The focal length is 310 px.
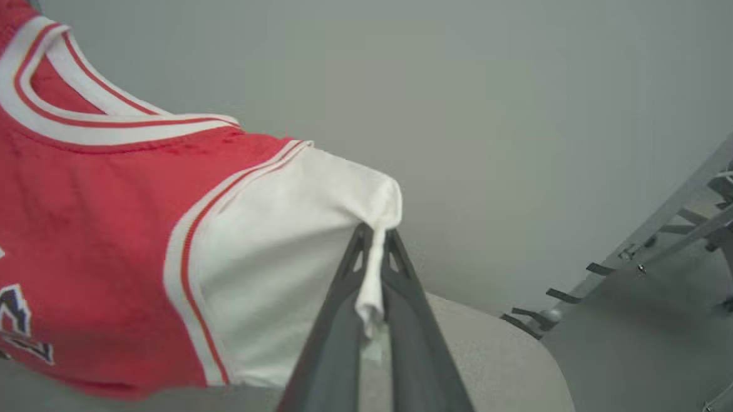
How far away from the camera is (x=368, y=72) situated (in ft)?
1.500

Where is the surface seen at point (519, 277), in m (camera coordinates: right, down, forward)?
(0.302, 0.143, 0.607)

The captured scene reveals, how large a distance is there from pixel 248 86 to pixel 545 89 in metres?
0.464

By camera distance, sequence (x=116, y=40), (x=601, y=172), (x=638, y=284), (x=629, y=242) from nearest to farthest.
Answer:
(x=601, y=172) < (x=629, y=242) < (x=116, y=40) < (x=638, y=284)

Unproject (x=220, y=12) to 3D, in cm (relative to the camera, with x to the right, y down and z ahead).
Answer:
(-22.7, -30.3, 46.6)

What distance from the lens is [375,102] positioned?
481 millimetres

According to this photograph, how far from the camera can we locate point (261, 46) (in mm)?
481

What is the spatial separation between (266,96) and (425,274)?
0.477 meters

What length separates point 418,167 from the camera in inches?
20.69

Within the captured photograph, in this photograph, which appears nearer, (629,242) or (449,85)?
(449,85)

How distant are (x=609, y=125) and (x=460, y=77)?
21.1 cm

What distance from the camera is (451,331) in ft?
1.347

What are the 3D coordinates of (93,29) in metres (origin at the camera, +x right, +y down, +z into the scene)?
(-0.515, -0.334, 0.549)

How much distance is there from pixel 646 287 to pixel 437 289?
1.100 m

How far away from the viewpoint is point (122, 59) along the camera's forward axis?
56.9 centimetres

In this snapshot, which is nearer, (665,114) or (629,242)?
(665,114)

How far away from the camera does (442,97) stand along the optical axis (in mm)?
447

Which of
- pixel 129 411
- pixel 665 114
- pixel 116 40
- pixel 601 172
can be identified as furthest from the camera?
pixel 116 40

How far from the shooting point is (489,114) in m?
0.445

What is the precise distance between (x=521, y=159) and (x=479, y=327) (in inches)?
10.11

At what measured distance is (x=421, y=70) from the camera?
435 millimetres

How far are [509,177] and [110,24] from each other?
0.754 metres
